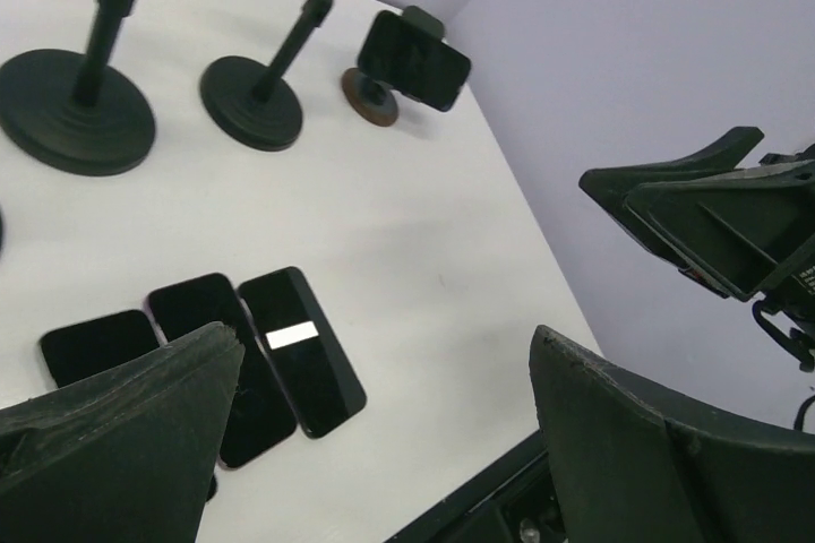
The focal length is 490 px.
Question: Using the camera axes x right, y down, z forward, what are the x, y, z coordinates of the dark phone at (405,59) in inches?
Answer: (0.4, -10.3, 23.2)

